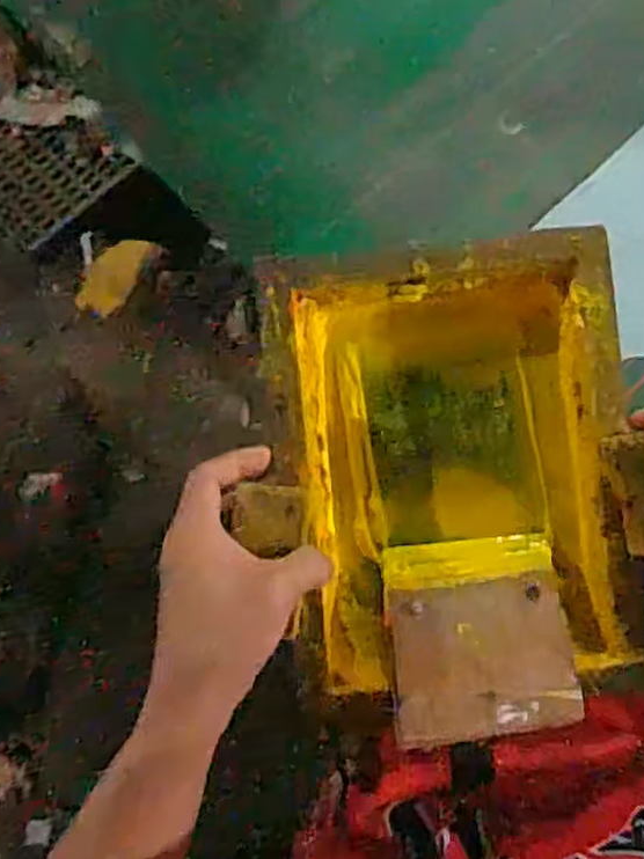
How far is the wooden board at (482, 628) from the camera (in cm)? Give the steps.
Edges: (471, 539), (492, 738)
Actual size ≈ 11.4 cm
Apparent size = sqrt((492 - 471)^2 + (738 - 539)^2) = 200 px
Focal length ≈ 820 px
Depth = focal length * actual size / apparent size = 820 * 11.4 / 200 = 46.7 cm
